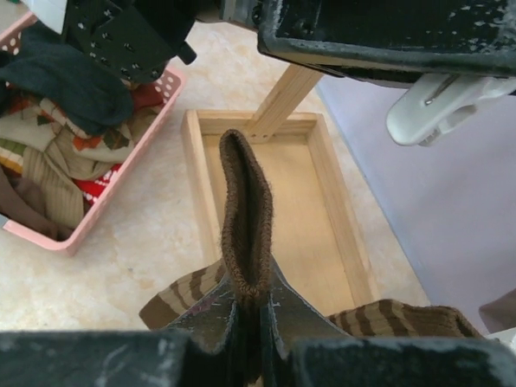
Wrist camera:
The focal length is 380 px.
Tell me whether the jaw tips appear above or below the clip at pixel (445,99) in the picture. Below.
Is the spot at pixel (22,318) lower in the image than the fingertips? Yes.
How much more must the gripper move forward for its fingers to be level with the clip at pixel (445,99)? 0.011m.
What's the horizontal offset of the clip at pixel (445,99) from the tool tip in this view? Right 0.054m.
